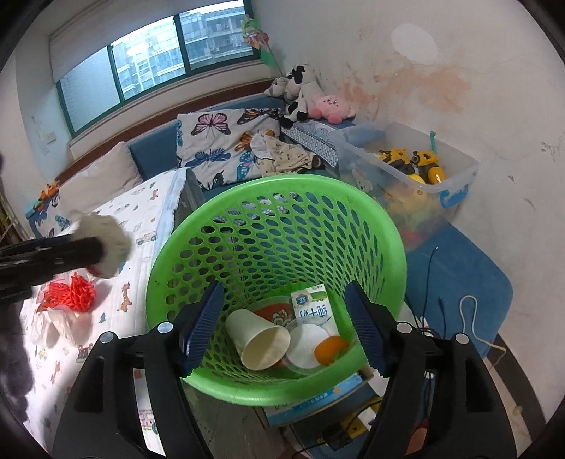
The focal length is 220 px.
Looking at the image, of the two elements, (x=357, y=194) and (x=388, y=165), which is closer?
(x=357, y=194)

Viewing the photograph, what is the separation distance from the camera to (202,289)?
0.285 metres

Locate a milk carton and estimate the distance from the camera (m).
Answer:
(314, 311), 0.348 m

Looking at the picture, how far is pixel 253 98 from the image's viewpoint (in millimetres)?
1133

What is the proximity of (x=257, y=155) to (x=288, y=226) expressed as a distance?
776 mm

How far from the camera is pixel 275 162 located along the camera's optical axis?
3.224ft

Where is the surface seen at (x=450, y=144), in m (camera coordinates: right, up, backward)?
(0.535, 0.267, -0.509)

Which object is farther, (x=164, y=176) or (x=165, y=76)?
(x=165, y=76)

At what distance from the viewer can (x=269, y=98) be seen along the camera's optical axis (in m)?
1.153

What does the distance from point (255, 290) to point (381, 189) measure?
42.8 centimetres

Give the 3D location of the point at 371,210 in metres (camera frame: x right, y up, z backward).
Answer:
(0.089, 0.018, -0.210)

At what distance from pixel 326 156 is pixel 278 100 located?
59.4cm

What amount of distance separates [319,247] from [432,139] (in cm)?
53.9

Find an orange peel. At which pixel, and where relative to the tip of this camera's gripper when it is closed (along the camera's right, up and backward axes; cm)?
(330, 348), offset (6.5, -13.5, -14.3)

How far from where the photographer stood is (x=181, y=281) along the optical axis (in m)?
0.248

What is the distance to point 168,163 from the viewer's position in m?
1.103

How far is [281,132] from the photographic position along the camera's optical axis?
1.165m

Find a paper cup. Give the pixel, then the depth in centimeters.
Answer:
[260,341], 24.7 centimeters

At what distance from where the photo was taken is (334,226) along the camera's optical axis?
0.290 m

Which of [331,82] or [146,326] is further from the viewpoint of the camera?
[331,82]
